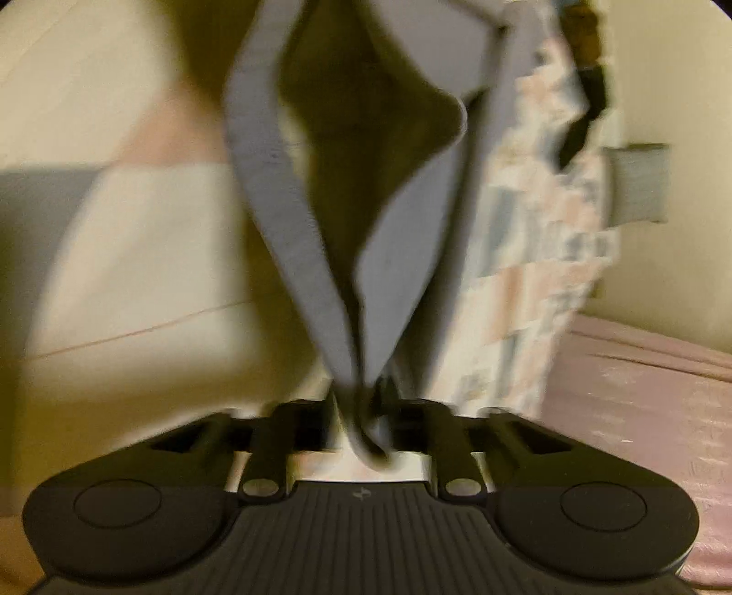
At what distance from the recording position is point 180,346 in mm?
127

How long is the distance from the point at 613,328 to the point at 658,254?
1.908 ft

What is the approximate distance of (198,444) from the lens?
0.221ft

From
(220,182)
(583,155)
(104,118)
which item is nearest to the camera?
(104,118)

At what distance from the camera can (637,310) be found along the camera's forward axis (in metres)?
1.687

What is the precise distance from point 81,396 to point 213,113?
0.123 m

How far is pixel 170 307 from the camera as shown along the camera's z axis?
4.72 inches

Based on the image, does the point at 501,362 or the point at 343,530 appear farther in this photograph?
the point at 501,362

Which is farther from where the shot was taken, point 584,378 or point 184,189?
point 584,378

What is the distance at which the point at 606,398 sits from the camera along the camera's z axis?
4.983 feet

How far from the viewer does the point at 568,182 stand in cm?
86.1

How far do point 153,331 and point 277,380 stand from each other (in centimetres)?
7.6

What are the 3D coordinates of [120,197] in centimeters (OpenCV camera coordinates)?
(-8.7, -4.1, 9.4)

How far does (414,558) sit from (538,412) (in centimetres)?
193.0

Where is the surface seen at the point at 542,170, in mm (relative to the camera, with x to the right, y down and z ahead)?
(392, -315, 643)

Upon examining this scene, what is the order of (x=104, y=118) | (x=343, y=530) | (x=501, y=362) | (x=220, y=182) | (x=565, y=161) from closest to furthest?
(x=343, y=530) → (x=104, y=118) → (x=220, y=182) → (x=501, y=362) → (x=565, y=161)

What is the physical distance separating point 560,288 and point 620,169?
734mm

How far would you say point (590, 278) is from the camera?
1.261 meters

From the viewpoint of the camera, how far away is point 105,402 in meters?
0.100

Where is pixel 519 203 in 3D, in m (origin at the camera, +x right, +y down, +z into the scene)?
(0.234, -0.166, 0.467)

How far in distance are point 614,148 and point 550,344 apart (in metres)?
0.974

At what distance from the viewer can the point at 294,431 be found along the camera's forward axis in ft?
0.284

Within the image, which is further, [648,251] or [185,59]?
[648,251]
